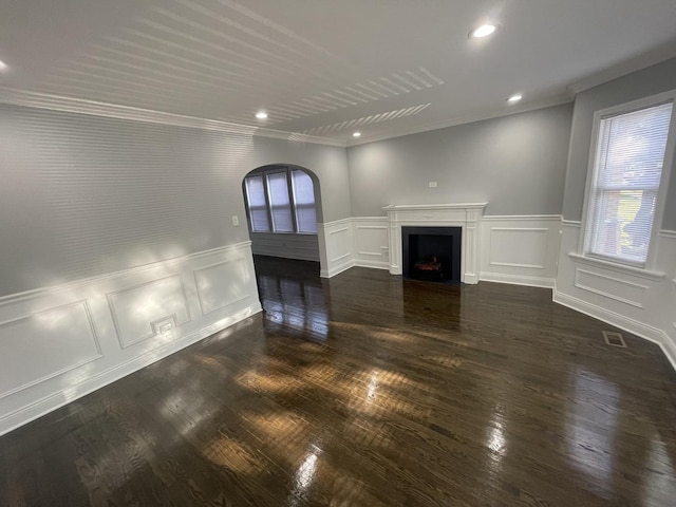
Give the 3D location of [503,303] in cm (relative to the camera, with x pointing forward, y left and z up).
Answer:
(370, -216, -66)

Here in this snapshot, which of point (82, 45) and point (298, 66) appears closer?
point (82, 45)

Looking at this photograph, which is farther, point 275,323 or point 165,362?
point 275,323

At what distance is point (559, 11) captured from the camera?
5.39 feet

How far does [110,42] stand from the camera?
1.60 metres

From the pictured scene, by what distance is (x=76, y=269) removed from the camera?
247cm

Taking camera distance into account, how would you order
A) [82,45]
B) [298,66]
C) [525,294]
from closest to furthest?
[82,45] → [298,66] → [525,294]

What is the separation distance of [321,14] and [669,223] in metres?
3.30

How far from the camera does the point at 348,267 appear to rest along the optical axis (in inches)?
228

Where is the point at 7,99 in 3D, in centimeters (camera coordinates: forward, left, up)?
(205, 239, 112)

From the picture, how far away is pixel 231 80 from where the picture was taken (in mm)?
2238

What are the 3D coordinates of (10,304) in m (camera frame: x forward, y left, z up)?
(2.15, 2.50, -0.39)

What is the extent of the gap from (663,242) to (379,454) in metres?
3.06

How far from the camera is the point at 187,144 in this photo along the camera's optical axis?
3.13m

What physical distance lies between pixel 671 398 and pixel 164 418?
3712 mm

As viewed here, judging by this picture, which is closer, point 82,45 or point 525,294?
point 82,45

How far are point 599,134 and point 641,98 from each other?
0.43 meters

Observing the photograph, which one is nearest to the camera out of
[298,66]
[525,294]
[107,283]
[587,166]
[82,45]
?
[82,45]

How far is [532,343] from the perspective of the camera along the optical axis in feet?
9.08

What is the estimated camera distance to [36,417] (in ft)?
7.50

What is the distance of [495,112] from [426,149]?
1062 mm

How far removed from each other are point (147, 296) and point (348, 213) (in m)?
3.70

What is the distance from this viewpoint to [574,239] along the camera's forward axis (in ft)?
11.1
